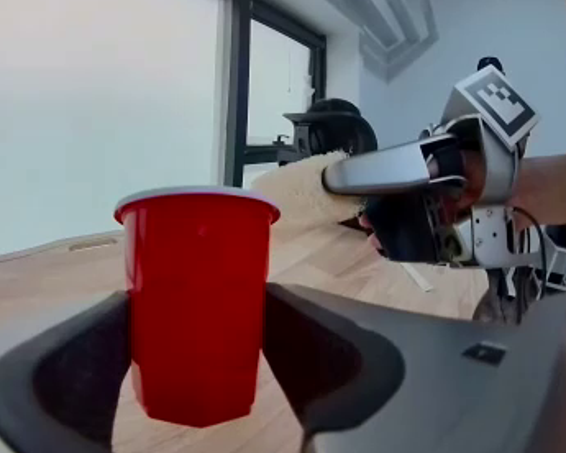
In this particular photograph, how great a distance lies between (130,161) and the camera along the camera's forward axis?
31.87 inches

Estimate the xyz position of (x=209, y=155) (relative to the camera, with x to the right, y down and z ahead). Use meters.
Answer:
(-0.349, -0.343, 1.134)

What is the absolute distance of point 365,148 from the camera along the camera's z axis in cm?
71.6

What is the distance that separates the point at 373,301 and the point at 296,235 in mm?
309

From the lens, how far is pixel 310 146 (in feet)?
2.43

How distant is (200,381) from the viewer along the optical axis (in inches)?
3.11

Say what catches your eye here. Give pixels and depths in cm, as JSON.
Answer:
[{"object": "red cup", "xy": [197, 291], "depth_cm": 7.4}]

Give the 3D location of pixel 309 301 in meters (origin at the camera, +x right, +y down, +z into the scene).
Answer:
(0.009, 0.024, 0.084)

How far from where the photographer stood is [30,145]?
482 mm

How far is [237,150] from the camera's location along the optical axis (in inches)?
45.15

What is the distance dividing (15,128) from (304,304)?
928 millimetres

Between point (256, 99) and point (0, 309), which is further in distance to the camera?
point (256, 99)

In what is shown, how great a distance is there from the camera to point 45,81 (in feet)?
1.45

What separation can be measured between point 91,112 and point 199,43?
60.6 centimetres

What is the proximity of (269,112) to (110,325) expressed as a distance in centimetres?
146.6

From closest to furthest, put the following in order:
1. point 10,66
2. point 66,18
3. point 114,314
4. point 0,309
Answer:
point 114,314, point 0,309, point 10,66, point 66,18

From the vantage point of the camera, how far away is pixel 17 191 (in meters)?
0.49

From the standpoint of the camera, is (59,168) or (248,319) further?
(59,168)
